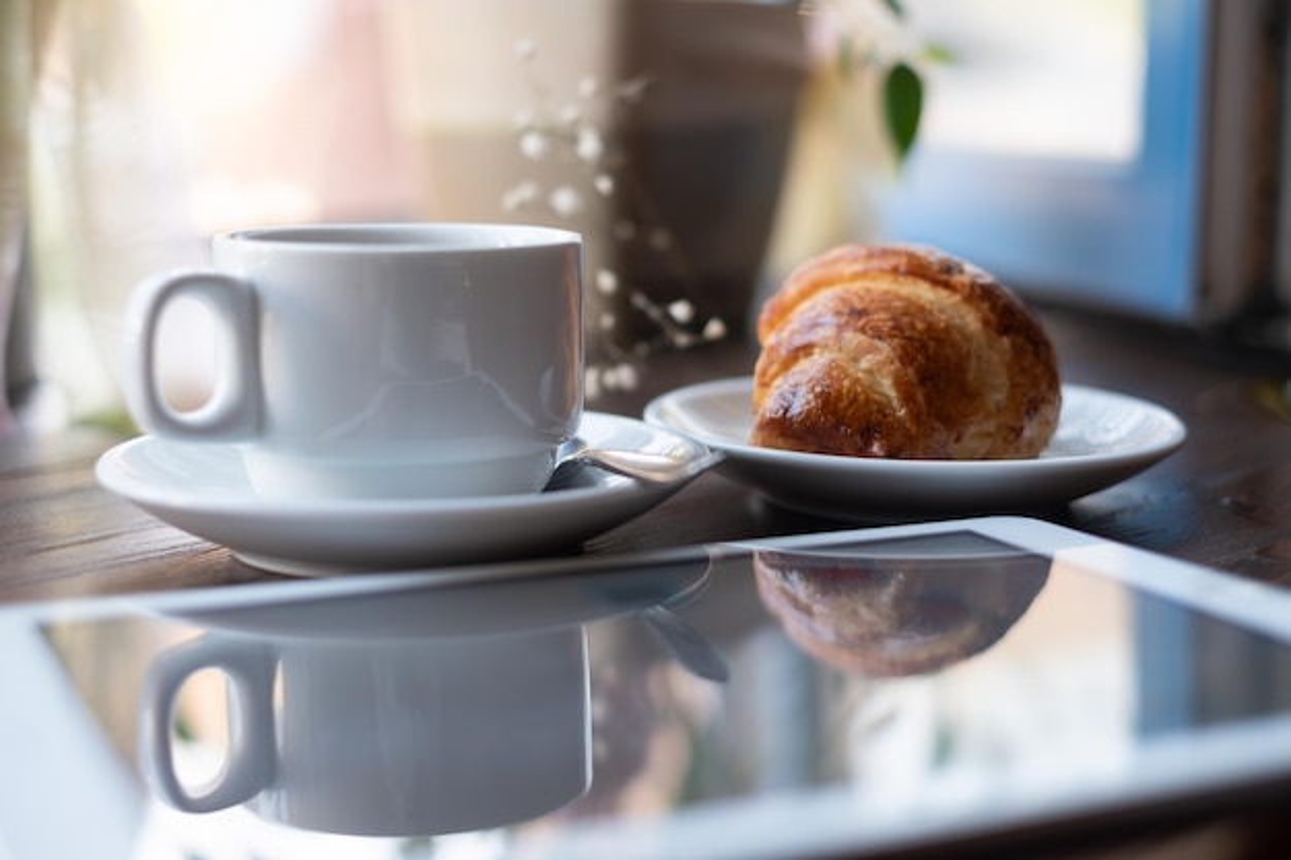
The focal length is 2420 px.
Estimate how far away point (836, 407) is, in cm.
62.5
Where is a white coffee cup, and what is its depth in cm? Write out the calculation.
Location: (380, 355)
Edges: (128, 359), (582, 355)
Size in the image = sqrt((582 - 128)^2 + (359 - 355)^2) = 454 px
Real size ≈ 10.5 cm
Depth = focal length * real size / size in the image = 2420 * 10.5 / 454 = 56.0 cm
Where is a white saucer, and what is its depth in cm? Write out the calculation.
Location: (382, 524)
Edges: (102, 483), (683, 483)
Size in the image = 683 - 102 = 581 px
Real size ≈ 13.2 cm
Depth = focal length * real size / size in the image = 2420 * 13.2 / 581 = 55.0 cm
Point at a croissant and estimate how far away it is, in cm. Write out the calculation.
Location: (902, 361)
Edges: (762, 345), (1058, 378)
Size in the image = sqrt((1058 - 762)^2 + (378 - 345)^2) = 298 px
Real size ≈ 7.9 cm
Depth = focal length * real size / size in the image = 2420 * 7.9 / 298 = 64.2 cm
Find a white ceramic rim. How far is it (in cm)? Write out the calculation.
Location: (405, 238)
Edges: (215, 238), (582, 238)
Size in the image = 582 - 215 = 367 px
Real size ≈ 9.3 cm
Depth = focal length * real size / size in the image = 2420 * 9.3 / 367 = 61.3 cm
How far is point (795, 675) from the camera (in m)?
0.469
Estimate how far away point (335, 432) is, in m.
0.560
